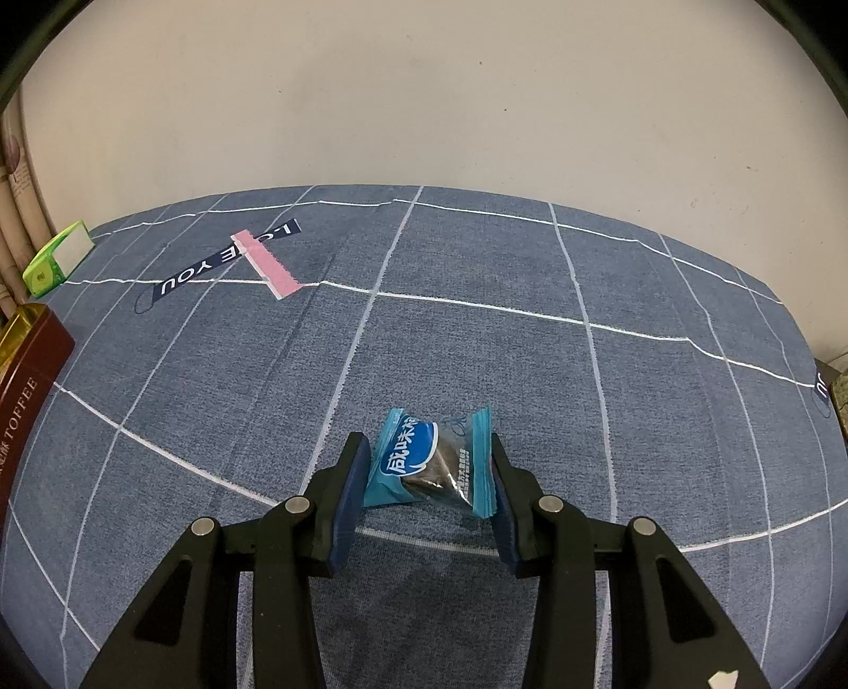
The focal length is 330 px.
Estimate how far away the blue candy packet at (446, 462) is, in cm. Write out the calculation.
Actual span ≈ 3.9 cm
Opposite edges: (371, 462), (491, 462)
Span in pixels = 491 - 371 = 120 px
Distance from the camera = focal length · actual span / span in pixels = 330 · 3.9 / 120 = 10.7 cm
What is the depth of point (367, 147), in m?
0.27
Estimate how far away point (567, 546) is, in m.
0.06
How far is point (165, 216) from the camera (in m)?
0.31
